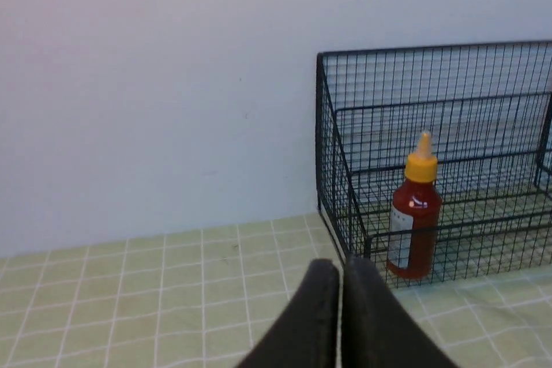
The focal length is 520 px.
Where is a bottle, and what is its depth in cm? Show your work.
Location: (417, 201)
Opposite edges: (392, 201), (440, 208)
Apparent size = sqrt((440 - 392)**2 + (208 - 201)**2) = 49 px
Actual size ~ 4.9 cm
Depth = focal length * actual size / apparent size = 520 * 4.9 / 49 = 52.0 cm
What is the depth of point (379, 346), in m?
0.079
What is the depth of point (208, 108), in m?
0.635
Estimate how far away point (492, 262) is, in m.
0.650
